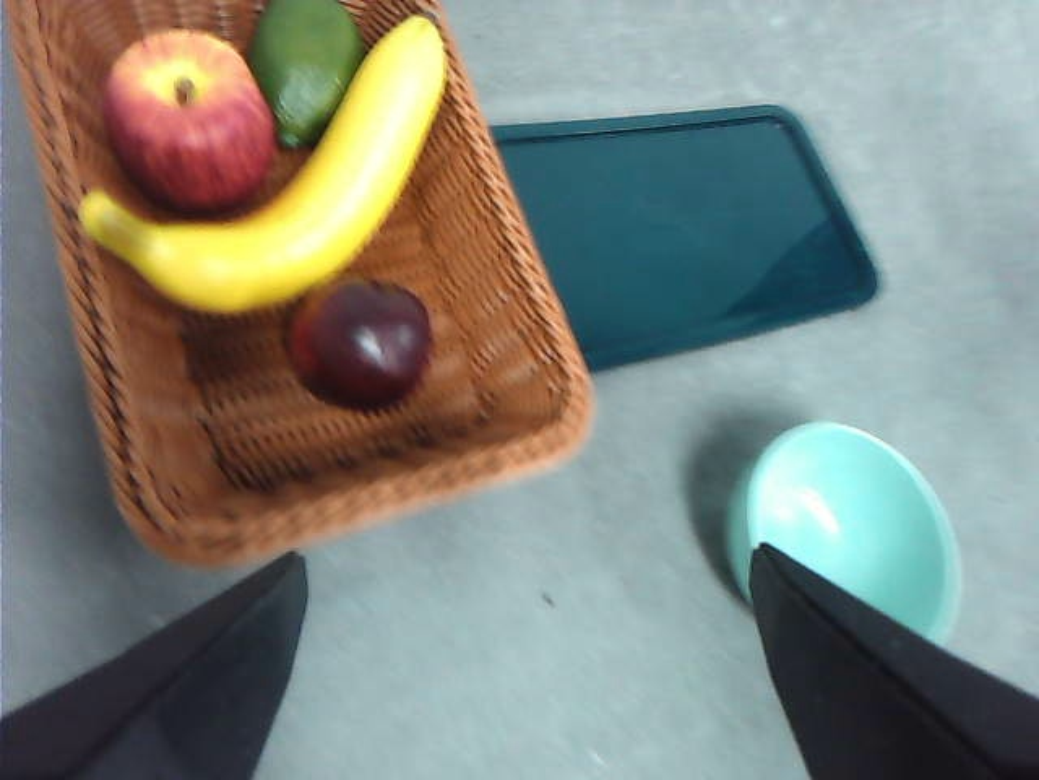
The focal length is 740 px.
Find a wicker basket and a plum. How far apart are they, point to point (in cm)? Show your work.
Wicker basket: pixel (528, 415), depth ≈ 34.8 cm
Plum: pixel (361, 342), depth ≈ 30.2 cm
Offset across the image ≈ 7.5 cm
Depth offset = 34.8 − 30.2 = 4.6 cm
Distance = √(offset across the image² + depth offset²) = √(7.5² + 4.6²) = 8.8 cm
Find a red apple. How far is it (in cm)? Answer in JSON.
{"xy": [187, 119], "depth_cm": 30.9}
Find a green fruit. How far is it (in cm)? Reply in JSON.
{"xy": [306, 62], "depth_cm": 35.5}
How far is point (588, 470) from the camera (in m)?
0.395
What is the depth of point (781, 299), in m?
0.479
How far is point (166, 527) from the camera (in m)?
0.264
